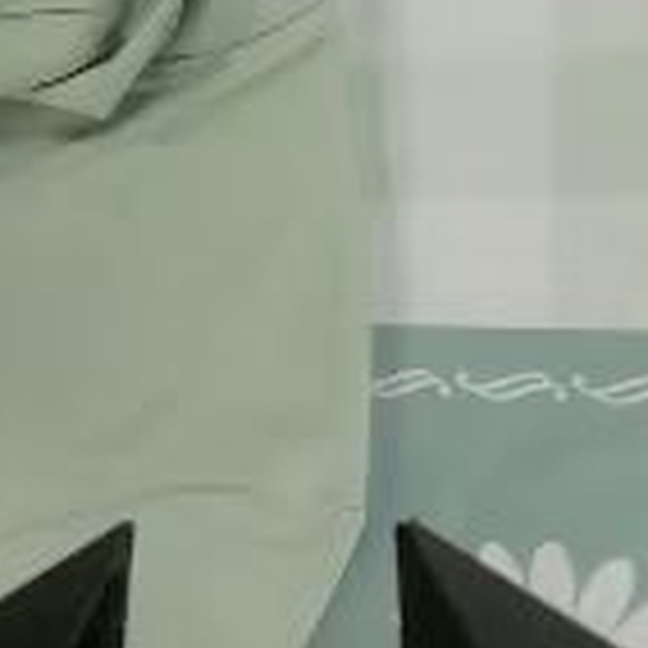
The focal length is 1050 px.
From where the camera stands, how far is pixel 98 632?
16.1 cm

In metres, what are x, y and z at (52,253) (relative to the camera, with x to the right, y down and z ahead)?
(-0.096, -0.025, 0.364)

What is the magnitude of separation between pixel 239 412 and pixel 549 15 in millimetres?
162

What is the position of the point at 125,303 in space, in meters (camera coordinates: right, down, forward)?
(-0.069, -0.007, 0.363)

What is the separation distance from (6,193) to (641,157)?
20.8 centimetres

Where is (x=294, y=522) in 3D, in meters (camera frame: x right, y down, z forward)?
(-0.011, 0.071, 0.370)

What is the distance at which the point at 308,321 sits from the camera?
0.348 meters

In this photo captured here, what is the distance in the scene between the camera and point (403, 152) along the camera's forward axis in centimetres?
32.4

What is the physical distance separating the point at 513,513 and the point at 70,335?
166 millimetres

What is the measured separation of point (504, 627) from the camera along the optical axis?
14.7 cm

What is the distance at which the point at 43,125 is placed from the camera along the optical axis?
13.73 inches

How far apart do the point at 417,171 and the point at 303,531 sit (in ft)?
0.439

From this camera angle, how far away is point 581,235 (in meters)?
0.318

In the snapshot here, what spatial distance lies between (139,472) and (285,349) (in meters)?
0.077

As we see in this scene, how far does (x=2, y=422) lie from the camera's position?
0.389 metres

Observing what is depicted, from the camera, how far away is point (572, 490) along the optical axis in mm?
341

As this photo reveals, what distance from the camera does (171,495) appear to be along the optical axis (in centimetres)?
38.0

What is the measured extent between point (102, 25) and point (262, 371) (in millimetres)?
124
